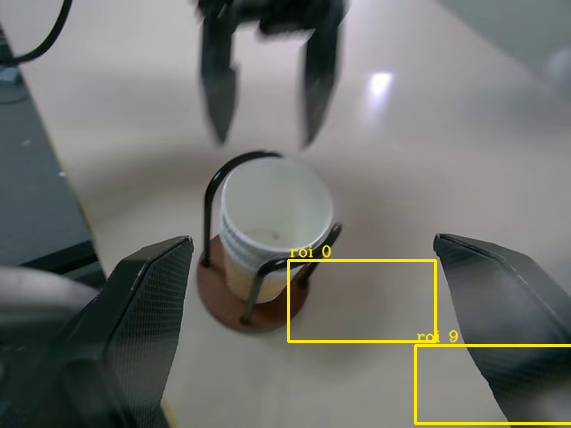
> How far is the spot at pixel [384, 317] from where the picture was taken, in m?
0.327
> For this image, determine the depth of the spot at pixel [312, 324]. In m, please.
0.311
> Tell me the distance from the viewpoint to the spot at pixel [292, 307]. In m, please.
0.309
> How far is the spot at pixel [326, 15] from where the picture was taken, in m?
0.177
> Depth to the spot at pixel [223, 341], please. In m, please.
0.290
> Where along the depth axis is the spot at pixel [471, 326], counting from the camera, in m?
0.084
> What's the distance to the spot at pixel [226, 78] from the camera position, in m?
0.193
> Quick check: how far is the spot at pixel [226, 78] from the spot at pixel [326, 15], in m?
0.062
